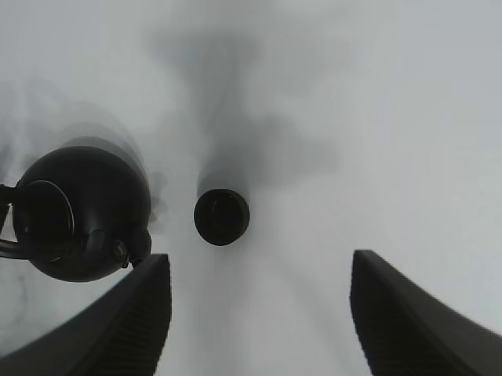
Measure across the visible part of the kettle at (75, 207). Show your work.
Physical span ≈ 12.1 cm
Edges: (75, 146), (75, 281)
Apparent span = 281 - 146 = 135 px
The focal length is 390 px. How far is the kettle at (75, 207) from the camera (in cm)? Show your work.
Depth = focal length · physical span / apparent span = 390 · 12.1 / 135 = 35.0 cm
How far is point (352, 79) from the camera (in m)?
0.34
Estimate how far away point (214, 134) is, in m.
0.39
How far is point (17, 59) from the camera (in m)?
0.46
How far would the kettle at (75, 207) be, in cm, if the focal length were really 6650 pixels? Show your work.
Depth = focal length · physical span / apparent span = 6650 · 12.1 / 135 = 596.0 cm
